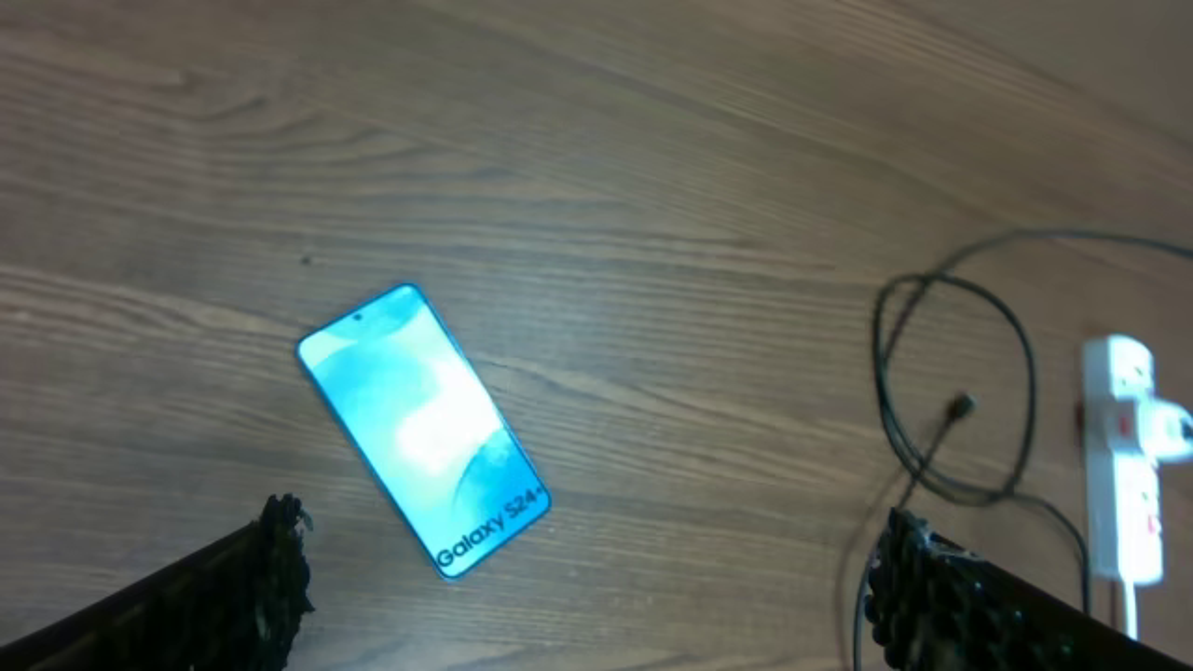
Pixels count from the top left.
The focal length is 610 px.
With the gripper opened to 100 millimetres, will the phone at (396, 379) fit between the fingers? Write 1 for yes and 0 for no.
1
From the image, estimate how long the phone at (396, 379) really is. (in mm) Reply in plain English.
It's about 156 millimetres long.
